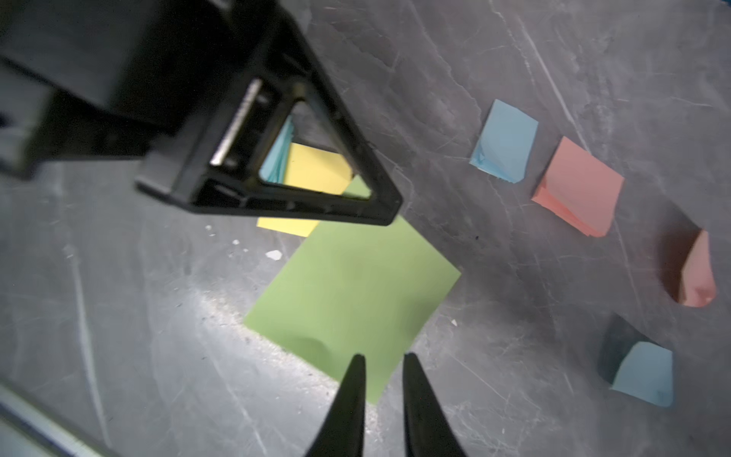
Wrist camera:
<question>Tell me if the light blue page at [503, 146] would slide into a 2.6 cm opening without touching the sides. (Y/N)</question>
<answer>N</answer>
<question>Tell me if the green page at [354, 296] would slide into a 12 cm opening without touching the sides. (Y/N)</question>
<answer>Y</answer>
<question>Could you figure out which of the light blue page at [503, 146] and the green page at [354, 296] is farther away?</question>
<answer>the light blue page</answer>
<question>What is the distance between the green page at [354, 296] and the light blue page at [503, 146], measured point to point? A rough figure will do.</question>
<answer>about 21 cm</answer>
